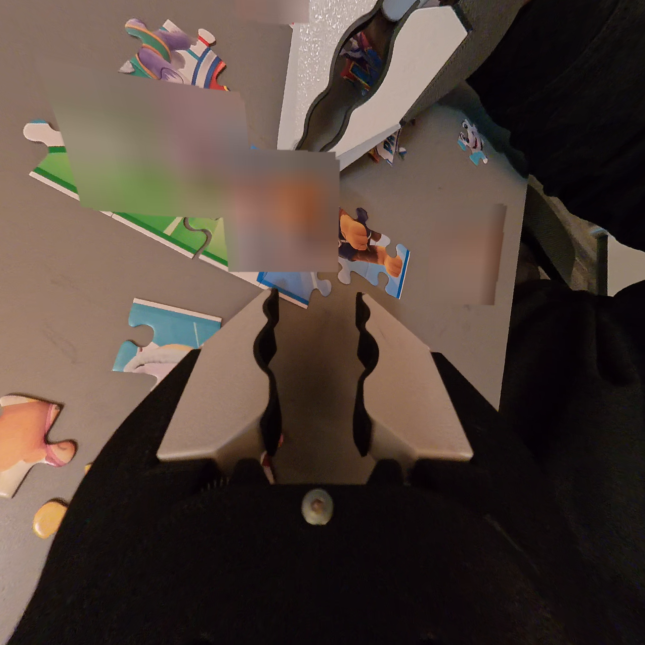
Where along the depth axis is point (577, 185), counting from the camera? Tell me briefly.
Answer:
Maybe 278 millimetres.
From the camera, how far is point (12, 384)? Answer in a sentence.
Answer:
Point (12, 384) sits about 101 millimetres away.
Relative to point (511, 468), how far back does point (371, 126) sit? Tell me briefly.
Answer:
by 79 millimetres
